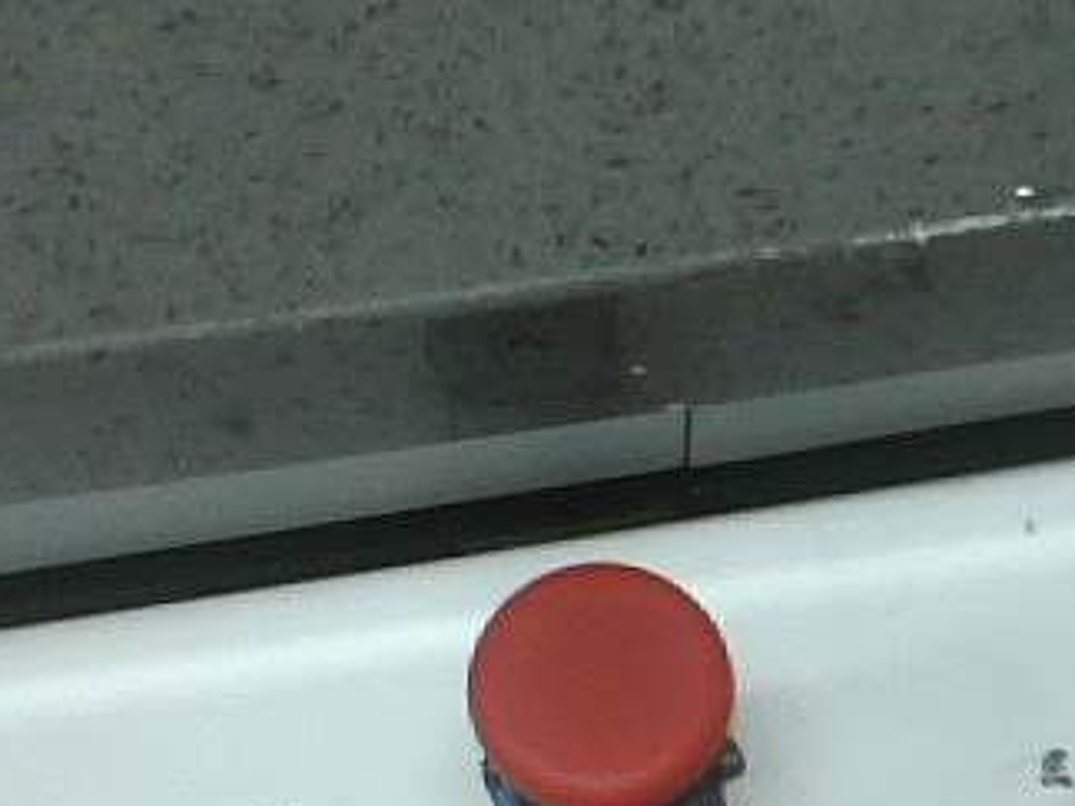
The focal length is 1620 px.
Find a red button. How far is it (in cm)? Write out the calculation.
Position in the image: (602, 665)
Endpoints: (472, 691), (734, 691)
Span in the image = 734 - 472 = 262 px
Actual span ≈ 3.7 cm
Distance from the camera = focal length × actual span / span in the image = 1620 × 3.7 / 262 = 22.9 cm
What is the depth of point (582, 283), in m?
0.233
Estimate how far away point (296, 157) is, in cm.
24.2
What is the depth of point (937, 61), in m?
0.247
